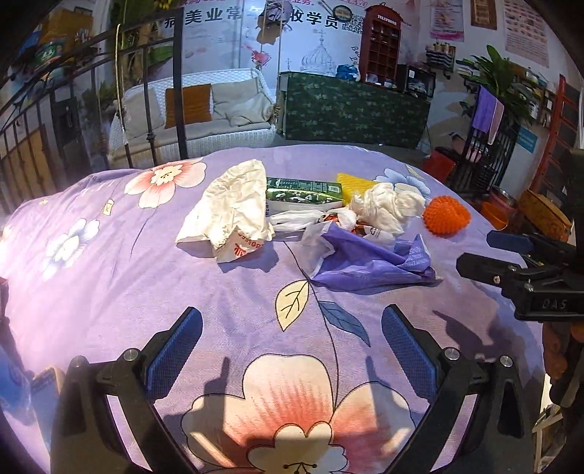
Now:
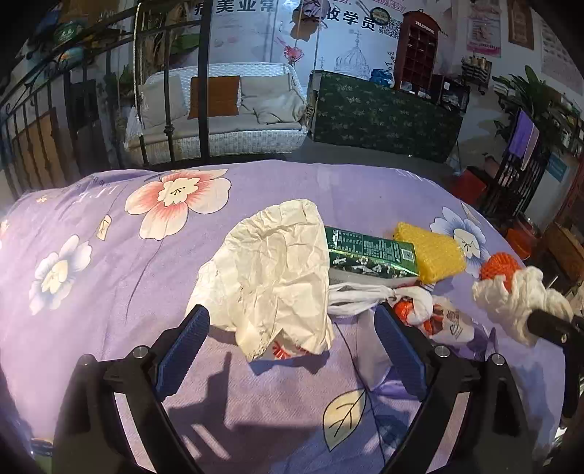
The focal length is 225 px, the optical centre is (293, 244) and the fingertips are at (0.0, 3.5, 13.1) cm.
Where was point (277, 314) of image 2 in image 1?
[234, 219]
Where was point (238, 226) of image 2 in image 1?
[211, 185]
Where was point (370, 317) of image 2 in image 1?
[306, 230]
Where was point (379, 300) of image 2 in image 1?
[314, 220]
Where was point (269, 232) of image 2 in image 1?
[231, 181]
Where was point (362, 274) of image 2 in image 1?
[299, 202]
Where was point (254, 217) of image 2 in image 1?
[221, 176]
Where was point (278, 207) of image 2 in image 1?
[237, 166]
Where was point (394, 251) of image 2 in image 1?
[322, 187]
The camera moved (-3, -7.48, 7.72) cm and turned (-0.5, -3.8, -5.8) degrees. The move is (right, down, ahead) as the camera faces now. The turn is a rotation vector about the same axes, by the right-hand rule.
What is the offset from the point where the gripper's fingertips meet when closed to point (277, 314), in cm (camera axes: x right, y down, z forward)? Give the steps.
Same point in image 1: (234, 219)
Lens distortion: small
Corrected for the turn = (234, 219) rotated by (0.5, 3.8, 5.8) degrees = (252, 212)
Disparity in y = 212 - 314 = -102 px
Pixels from centre = 212 - 244 = -32 px
Depth = (focal length × move down - pixels from centre × move ahead) / disparity = (225 × (-7.48) - (-32) × 7.72) / (-102) = (-1683 - (-247.04)) / (-102) = -1435.96 / (-102) = 14.1 cm
Right of the camera = (x - centre x) × depth / focal length = (277 - 293) × 14.1 / 225 = -1.0 cm
Down from the camera = (y - centre y) × depth / focal length = (314 - 244) × 14.1 / 225 = 4.4 cm
From the fingertips = (right, down, depth) - fingertips = (-1.0, 4.4, 14.1) - (0.0, 3.5, 13.1) = (-1.0, 0.9, 1.0) cm
If I closed now, would that point be between the fingertips? maybe
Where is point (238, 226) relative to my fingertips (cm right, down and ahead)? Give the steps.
Same point in image 1: (211, 185)
Lens distortion: too large to triangulate
Estimated depth ≈ 20.5 cm
Right of the camera = (x - centre x) × depth / focal length = (238 - 293) × 20.5 / 225 = -5.0 cm
Down from the camera = (y - centre y) × depth / focal length = (226 - 244) × 20.5 / 225 = -1.6 cm
From the fingertips = (right, down, depth) - fingertips = (-5.0, -1.6, 20.5) - (0.0, 3.5, 13.1) = (-5.0, -5.1, 7.4) cm
If I closed now, would that point be between the fingertips? no
